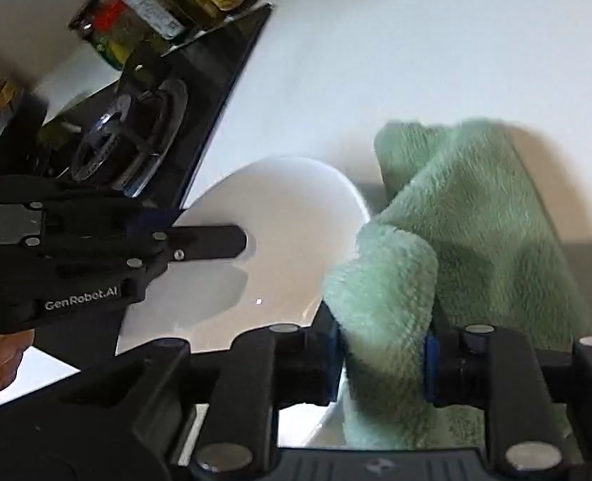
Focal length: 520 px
[request] Tell me the distance between the spot at (180, 347) and the spot at (41, 54). Answer in mm. No need to be exact.
[reply] 1125
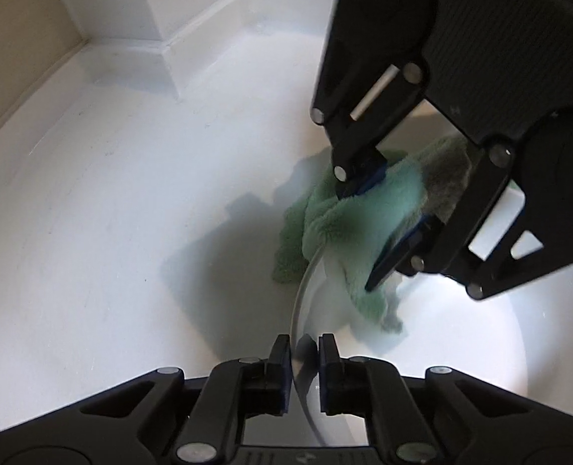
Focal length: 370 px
[request] Tell me the distance between the spot at (561, 301) and the spot at (408, 435). Answer in mm. No need to be exact.
[reply] 179
